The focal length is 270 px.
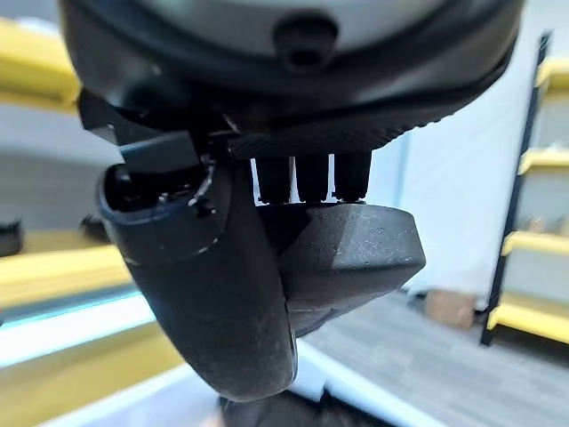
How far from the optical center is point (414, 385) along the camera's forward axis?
1.010 m

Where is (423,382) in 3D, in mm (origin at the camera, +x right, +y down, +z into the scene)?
(540, 618, 1029)

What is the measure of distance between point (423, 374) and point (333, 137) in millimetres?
1309

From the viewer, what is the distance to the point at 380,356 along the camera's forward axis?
46.35 inches

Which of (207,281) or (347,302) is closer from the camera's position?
(207,281)

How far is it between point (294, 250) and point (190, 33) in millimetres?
59

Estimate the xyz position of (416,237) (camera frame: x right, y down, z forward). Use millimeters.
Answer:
(50, 6, 101)

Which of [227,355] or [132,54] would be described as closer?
[132,54]

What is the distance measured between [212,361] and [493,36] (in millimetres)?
91

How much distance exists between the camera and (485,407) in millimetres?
916

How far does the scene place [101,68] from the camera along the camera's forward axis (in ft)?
0.159

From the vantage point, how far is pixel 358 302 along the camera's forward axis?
0.317ft

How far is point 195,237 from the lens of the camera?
0.056 metres

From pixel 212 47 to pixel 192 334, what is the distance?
0.204 feet

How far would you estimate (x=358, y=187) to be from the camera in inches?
5.13

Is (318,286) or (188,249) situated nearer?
(188,249)

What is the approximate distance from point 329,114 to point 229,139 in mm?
22

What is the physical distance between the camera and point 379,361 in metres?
1.143

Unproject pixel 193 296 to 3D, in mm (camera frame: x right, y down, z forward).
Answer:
(-21, 17, 62)

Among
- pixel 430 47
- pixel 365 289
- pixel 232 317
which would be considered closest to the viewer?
pixel 430 47

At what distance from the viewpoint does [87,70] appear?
5.0cm

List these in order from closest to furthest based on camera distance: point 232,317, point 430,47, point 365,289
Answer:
point 430,47
point 232,317
point 365,289
